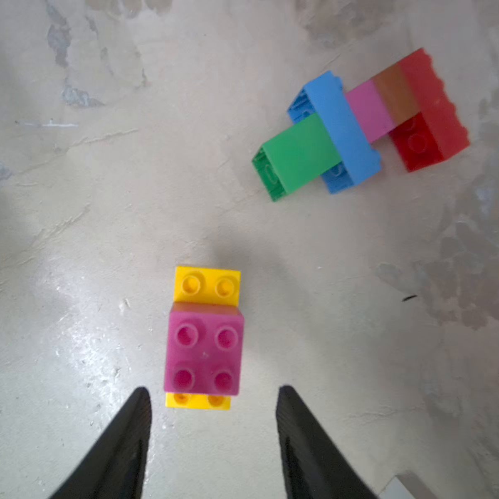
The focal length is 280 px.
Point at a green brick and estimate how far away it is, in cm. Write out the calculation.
Location: (300, 153)
Edge pixels: (280, 133), (309, 181)
Size in pixels = sqrt((309 - 280)^2 + (181 - 133)^2) = 56 px
Actual size ≈ 3.1 cm
Depth = focal length * actual size / size in pixels = 280 * 3.1 / 56 = 15.5 cm
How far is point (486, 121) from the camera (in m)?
0.211
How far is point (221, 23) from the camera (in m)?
0.196
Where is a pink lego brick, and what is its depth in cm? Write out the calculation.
Location: (206, 328)
Edge pixels: (167, 346), (241, 352)
Size in pixels = sqrt((241 - 167)^2 + (352 - 346)^2) = 74 px
Actual size ≈ 3.4 cm
Depth = focal length * actual size / size in pixels = 280 * 3.4 / 74 = 12.9 cm
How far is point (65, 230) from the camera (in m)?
0.188
